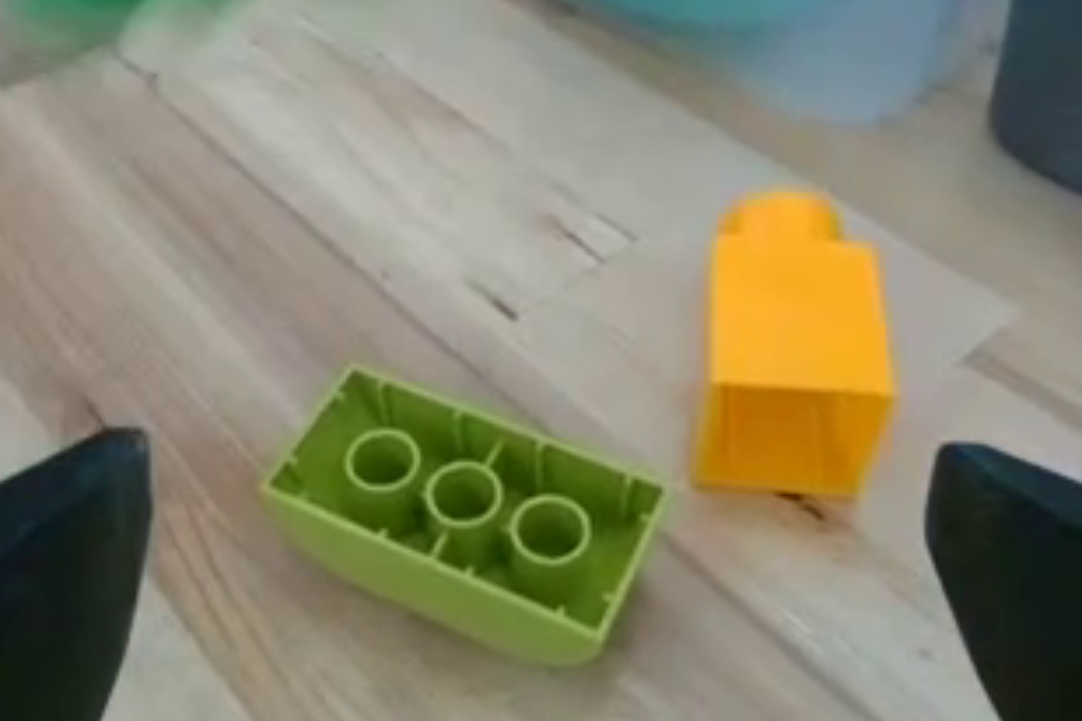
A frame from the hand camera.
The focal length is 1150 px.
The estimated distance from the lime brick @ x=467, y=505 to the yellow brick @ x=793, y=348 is 64 millimeters.
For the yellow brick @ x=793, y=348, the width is 32 millimeters.
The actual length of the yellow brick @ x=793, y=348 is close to 61 millimeters.
